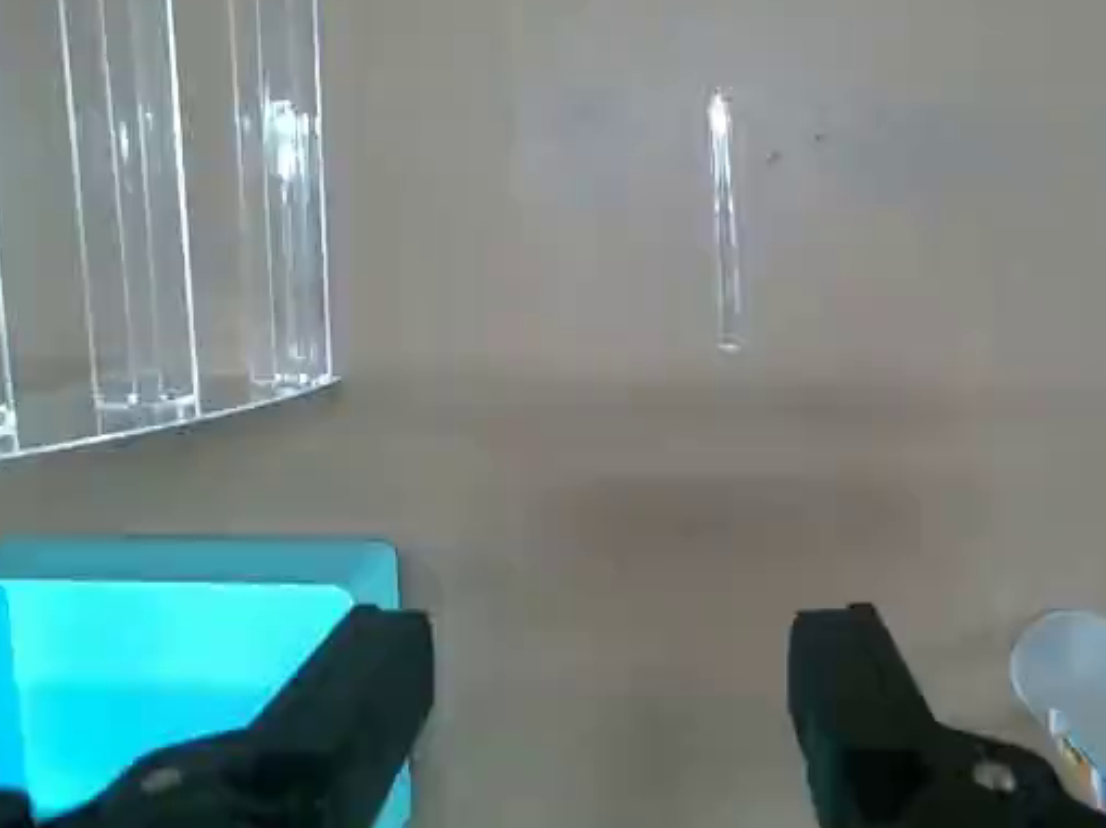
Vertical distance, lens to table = 58.5 cm.
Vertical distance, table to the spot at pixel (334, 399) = 0.0 cm.
